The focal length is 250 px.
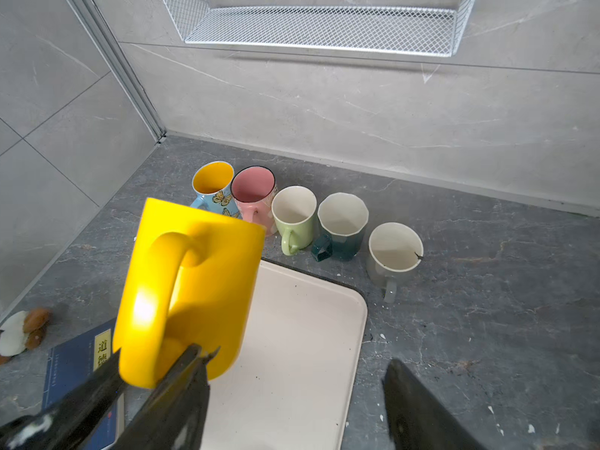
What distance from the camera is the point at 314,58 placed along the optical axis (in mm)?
498

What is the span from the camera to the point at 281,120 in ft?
2.085

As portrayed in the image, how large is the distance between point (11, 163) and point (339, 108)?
702mm

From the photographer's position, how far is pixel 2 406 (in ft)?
1.364

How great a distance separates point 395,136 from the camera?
0.553m

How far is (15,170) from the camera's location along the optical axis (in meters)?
0.535

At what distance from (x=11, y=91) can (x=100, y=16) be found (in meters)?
0.256

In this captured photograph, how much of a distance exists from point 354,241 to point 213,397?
32.3 centimetres

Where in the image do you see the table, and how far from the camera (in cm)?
[498, 273], 46.2 cm

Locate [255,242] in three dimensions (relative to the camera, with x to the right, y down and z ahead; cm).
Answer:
(-2.4, 0.9, 13.7)

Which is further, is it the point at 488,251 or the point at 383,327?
the point at 488,251

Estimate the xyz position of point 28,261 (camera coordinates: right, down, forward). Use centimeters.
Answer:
(-63.2, 7.9, 58.4)

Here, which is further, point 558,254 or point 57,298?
point 57,298

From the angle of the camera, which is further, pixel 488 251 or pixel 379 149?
pixel 379 149

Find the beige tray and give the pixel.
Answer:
[303,351]

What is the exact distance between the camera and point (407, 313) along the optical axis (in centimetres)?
43.9

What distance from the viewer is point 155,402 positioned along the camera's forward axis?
0.231ft

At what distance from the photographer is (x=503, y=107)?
44.1 centimetres

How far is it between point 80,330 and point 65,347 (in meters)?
0.031
